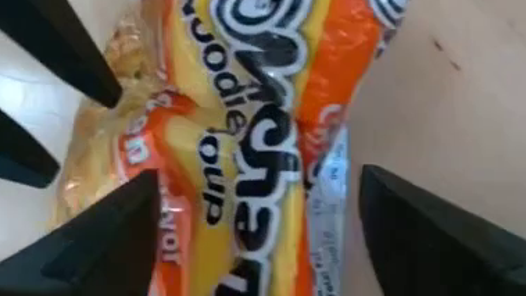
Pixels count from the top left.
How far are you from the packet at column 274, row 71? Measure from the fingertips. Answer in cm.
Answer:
3.6 centimetres
